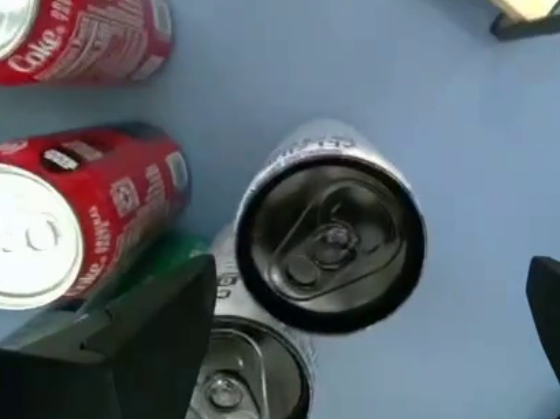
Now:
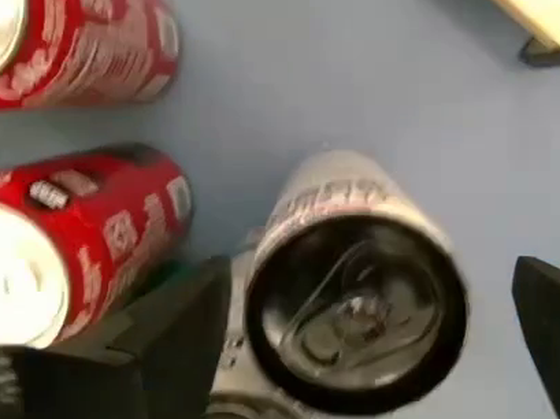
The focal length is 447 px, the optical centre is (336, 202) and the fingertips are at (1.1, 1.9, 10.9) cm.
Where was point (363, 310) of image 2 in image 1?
[336, 240]
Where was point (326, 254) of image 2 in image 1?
[303, 193]
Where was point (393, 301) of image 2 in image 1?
[362, 232]
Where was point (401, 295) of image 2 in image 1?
[369, 226]
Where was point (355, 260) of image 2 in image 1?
[327, 197]
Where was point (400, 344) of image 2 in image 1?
[369, 270]
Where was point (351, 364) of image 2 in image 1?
[328, 288]
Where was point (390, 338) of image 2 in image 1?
[361, 265]
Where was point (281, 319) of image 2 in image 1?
[267, 250]
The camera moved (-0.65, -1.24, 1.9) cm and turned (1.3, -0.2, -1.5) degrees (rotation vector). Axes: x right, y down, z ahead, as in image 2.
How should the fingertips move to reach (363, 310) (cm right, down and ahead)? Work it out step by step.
Match in image 1: (336, 240)
Lens distortion: small
Without the rotation = (336, 240) rotated by (-1.3, 0.2, 1.5) degrees = (336, 250)
Parallax in y = 250 - 310 = -60 px
Pixels from centre = 250 - 202 = 48 px
Depth = (focal length · move down - pixels from centre · move ahead) / parallax = (447 · (-1.24) - 48 · 1.9) / (-60) = (-554.28 - 91.2) / (-60) = -645.48 / (-60) = 10.8 cm
Right of the camera = (x - centre x) · depth / focal length = (363 - 336) · 10.8 / 447 = 0.7 cm
Down from the camera = (y - centre y) · depth / focal length = (310 - 202) · 10.8 / 447 = 2.6 cm
Offset = (right, down, depth) - fingertips = (0.7, 2.6, 10.8) - (1.1, 1.9, 10.9) = (-0.4, 0.7, -0.1) cm
Between the fingers? yes
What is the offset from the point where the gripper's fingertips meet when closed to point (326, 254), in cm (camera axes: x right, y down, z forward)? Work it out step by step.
Match in image 1: (303, 193)
Lens distortion: small
Without the rotation = (303, 193) rotated by (-1.3, 0.2, 1.5) degrees = (305, 202)
Parallax in y = 202 - 254 = -52 px
Pixels from centre = 202 - 202 = 0 px
Depth = (focal length · move down - pixels from centre · move ahead) / parallax = (447 · (-1.24) - 0 · 1.9) / (-52) = (-554.28 - 0) / (-52) = -554.28 / (-52) = 10.7 cm
Right of the camera = (x - centre x) · depth / focal length = (326 - 336) · 10.7 / 447 = -0.2 cm
Down from the camera = (y - centre y) · depth / focal length = (254 - 202) · 10.7 / 447 = 1.2 cm
Offset = (right, down, depth) - fingertips = (-0.2, 1.2, 10.7) - (1.1, 1.9, 10.9) = (-1.3, -0.7, -0.2) cm
Between the fingers? yes
